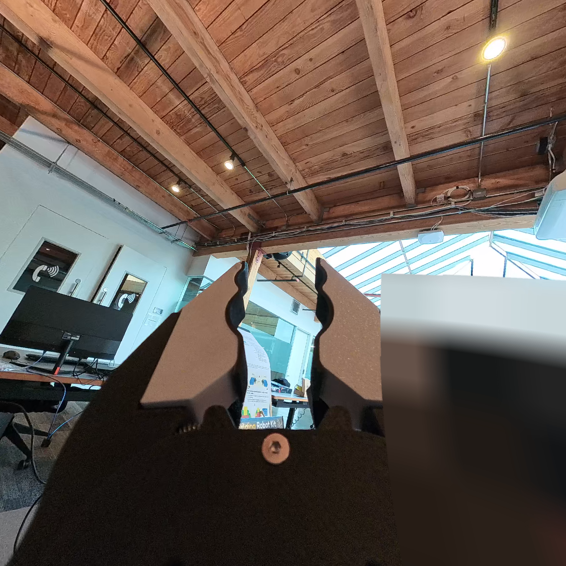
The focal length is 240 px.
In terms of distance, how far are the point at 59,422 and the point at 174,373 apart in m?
3.611

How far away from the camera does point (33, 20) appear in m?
2.003

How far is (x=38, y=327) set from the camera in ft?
4.269

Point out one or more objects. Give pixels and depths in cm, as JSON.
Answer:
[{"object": "black monitor", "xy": [63, 322], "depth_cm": 138.1}, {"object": "wooden beamed ceiling", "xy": [275, 91], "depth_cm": 224.3}, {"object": "standing poster", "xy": [257, 382], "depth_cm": 85.3}]

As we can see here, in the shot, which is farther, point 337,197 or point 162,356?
point 337,197

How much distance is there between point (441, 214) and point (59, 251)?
5203 millimetres

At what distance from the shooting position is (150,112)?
274.7 centimetres

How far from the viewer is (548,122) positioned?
1558 millimetres

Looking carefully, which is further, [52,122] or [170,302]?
[170,302]

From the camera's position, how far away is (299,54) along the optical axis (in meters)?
1.934

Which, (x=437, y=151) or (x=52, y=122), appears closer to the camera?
(x=437, y=151)

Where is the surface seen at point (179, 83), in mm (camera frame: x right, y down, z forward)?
(-1048, -2015, 2403)

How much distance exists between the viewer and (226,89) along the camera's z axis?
2096 mm

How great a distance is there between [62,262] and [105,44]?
2895 millimetres

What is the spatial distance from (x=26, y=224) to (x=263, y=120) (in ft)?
11.711

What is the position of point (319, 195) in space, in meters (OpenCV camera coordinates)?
(0.520, -1.253, 3.417)

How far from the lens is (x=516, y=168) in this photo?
2.372 metres

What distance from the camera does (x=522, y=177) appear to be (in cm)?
231.2
